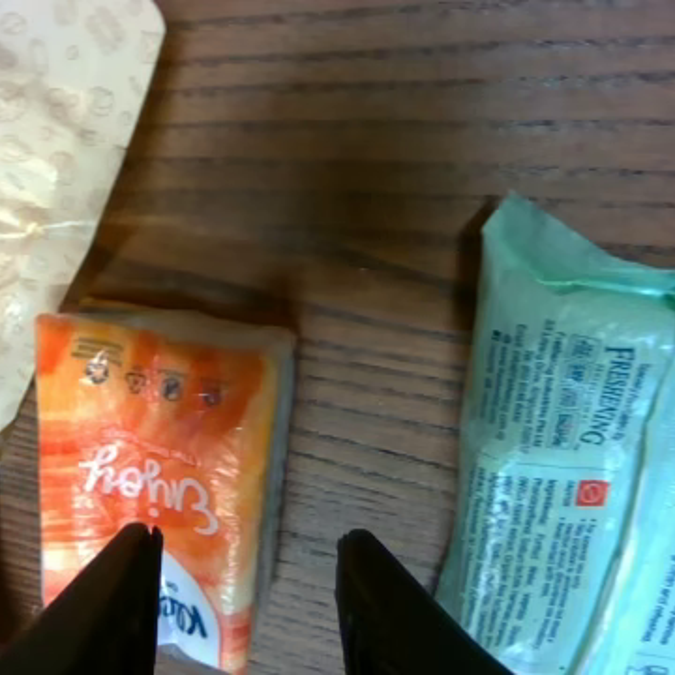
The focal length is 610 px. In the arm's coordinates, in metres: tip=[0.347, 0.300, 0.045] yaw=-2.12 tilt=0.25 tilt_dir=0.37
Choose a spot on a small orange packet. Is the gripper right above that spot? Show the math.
Small orange packet: at (165, 383)
Going straight down, the gripper lands at: (284, 466)
Offset right in the picture: about -0.023 m
Offset up in the picture: about 0.018 m
Picture right, in the arm's axes = (cos(yaw), sin(yaw)) = (cos(-2.12), sin(-2.12)) = (-0.522, -0.853)
Picture up, in the arm's axes = (-sin(yaw), cos(yaw)) = (0.853, -0.522)
Move = offset right * picture right + offset up * picture up = -0.023 * (-0.522, -0.853) + 0.018 * (0.853, -0.522) = (0.027, 0.010) m
Goal = tip + move = (0.347, 0.300) + (0.027, 0.010) = (0.374, 0.310) m
Length of the move = sqrt(0.027^2 + 0.010^2) = 0.029 m
Lined up (within 0.02 m)? 0.029 >= 0.02, so no
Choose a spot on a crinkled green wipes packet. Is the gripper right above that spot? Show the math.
Crinkled green wipes packet: at (657, 540)
Going straight down, the gripper lands at: (284, 466)
Offset right in the picture: about 0.068 m
Offset up in the picture: about -0.005 m
Picture right, in the arm's axes = (cos(yaw), sin(yaw)) = (cos(-2.12), sin(-2.12)) = (-0.522, -0.853)
Picture up, in the arm's axes = (-sin(yaw), cos(yaw)) = (0.853, -0.522)
Move = offset right * picture right + offset up * picture up = 0.068 * (-0.522, -0.853) + (-0.005) * (0.853, -0.522) = (-0.040, -0.055) m
Goal = tip + move = (0.347, 0.300) + (-0.040, -0.055) = (0.307, 0.245) m
Length of the move = sqrt((-0.040)^2 + (-0.055)^2) = 0.068 m
Lined up (within 0.02 m)? 0.068 >= 0.02, so no
